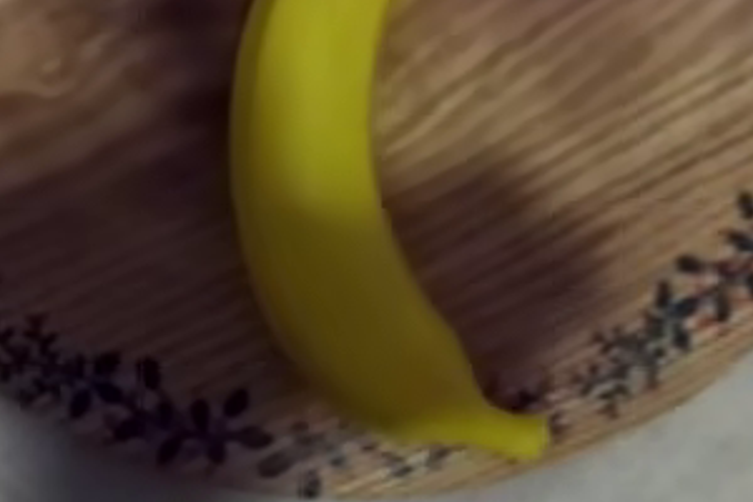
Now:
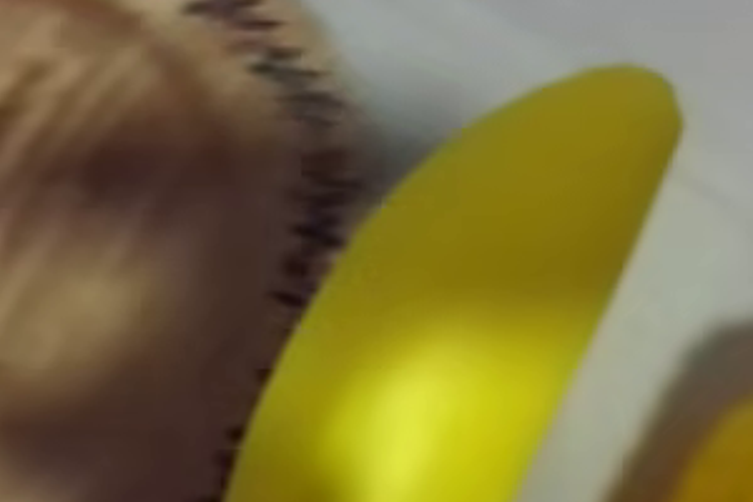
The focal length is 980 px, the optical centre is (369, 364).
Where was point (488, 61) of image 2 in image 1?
out of view
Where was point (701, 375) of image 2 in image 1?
out of view
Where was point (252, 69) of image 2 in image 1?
out of view
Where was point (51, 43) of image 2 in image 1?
out of view
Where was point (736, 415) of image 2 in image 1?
out of view
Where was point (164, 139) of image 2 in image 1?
out of view
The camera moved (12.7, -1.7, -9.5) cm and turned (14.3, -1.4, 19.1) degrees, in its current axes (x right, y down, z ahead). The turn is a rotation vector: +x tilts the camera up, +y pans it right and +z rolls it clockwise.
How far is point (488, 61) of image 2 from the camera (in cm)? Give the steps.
Match in image 1: out of view, so can't triangulate
Estimated depth ≈ 35.1 cm
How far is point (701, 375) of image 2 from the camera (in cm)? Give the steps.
Match in image 1: out of view, so can't triangulate
Estimated depth ≈ 36.3 cm
